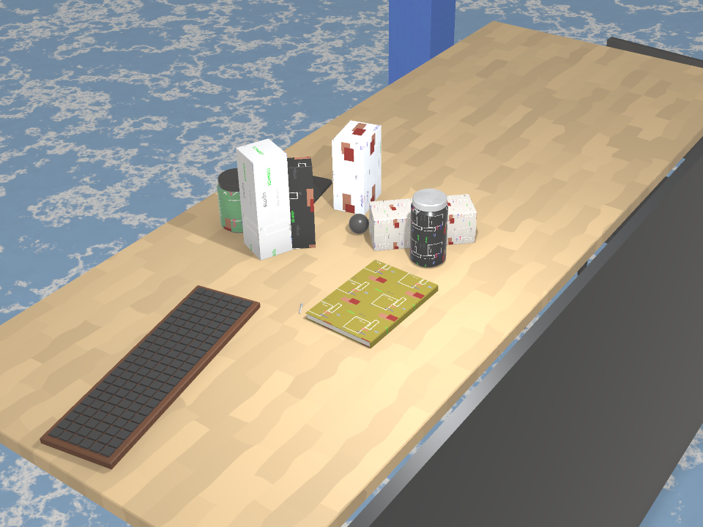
> Looking at this photo, what's the depth of the ball at (359, 223)? Roughly is fine.
2.0 m
> Looking at this photo, what's the depth of the jar at (428, 228)? Roughly is fine.
1.8 m
> Looking at this photo, what's the depth of the spot at (211, 453)? Roughly is fine.
1.5 m
> Looking at this photo, what's the depth of the keyboard at (149, 378)? Roughly is fine.
1.6 m
> Looking at this photo, what's the depth of the box at (356, 167)? Roughly is fine.
2.0 m
> Looking at this photo, what's the depth of the spot at (476, 4)? Roughly is fine.
5.7 m
> Report the depth value at the spot at (103, 443). Roughly is fine.
1.5 m
> Give me the depth of the spot at (140, 435). Roughly is fine.
1.5 m
